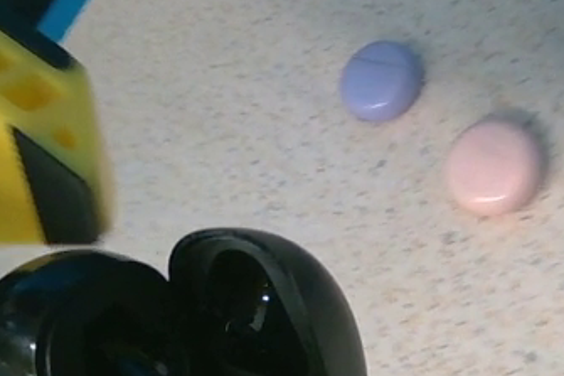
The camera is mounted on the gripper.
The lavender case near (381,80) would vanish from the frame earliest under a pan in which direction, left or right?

left

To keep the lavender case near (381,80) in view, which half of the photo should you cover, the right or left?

left

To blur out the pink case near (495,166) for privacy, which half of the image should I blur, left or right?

right

